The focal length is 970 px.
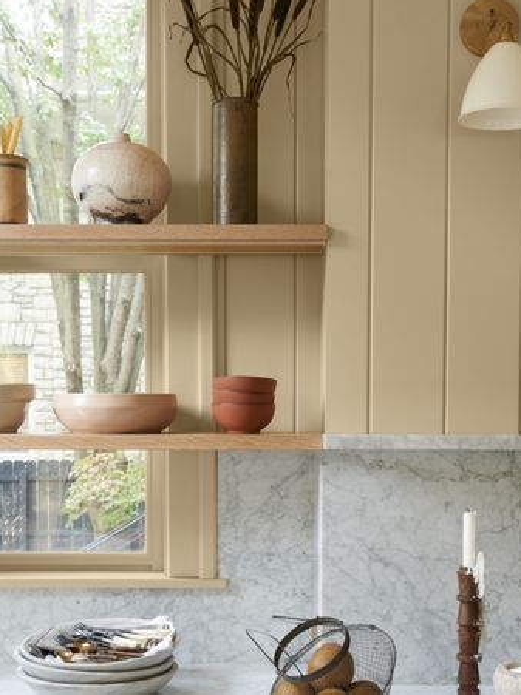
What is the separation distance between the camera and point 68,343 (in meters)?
2.33

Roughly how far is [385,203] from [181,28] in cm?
64

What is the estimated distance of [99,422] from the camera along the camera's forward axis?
199cm

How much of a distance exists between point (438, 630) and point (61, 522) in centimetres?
91

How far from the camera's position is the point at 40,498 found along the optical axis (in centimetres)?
232

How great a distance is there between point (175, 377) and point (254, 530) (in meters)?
0.40

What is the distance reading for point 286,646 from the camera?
1887mm

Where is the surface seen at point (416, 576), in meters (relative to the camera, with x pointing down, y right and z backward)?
(0.50, 0.34, -2.09)

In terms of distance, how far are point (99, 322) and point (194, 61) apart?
642mm

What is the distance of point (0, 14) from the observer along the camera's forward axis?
233 centimetres

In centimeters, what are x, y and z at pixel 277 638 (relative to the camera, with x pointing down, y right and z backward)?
(66, 4, -219)

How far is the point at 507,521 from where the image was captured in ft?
6.87

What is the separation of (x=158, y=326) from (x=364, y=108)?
0.69 m

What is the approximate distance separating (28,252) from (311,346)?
0.68m

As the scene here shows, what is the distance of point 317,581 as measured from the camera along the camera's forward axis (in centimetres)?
220

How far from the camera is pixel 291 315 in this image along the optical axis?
2.22 metres

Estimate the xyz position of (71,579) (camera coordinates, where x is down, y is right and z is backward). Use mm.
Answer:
(534, -433, -2219)

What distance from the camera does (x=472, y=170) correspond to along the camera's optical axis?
2.01m
